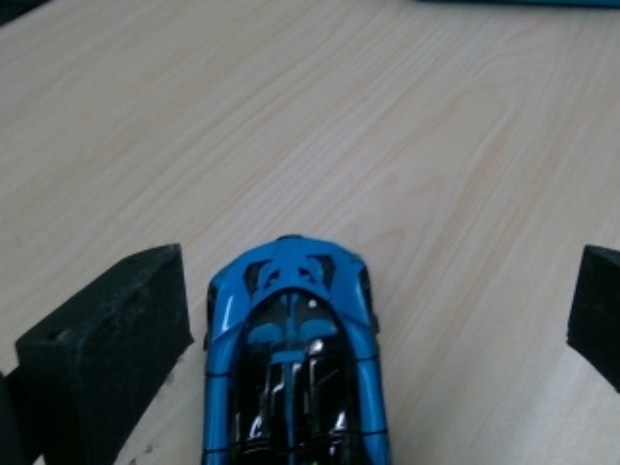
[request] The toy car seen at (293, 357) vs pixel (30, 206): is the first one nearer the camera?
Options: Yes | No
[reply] Yes
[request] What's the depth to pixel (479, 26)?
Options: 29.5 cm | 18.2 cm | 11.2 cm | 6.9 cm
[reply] 29.5 cm
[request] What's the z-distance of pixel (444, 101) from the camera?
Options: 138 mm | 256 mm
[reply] 256 mm
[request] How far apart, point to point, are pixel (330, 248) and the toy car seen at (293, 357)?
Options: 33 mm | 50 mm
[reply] 50 mm
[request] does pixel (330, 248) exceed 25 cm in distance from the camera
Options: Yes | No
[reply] No
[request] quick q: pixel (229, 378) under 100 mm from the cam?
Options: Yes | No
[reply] No
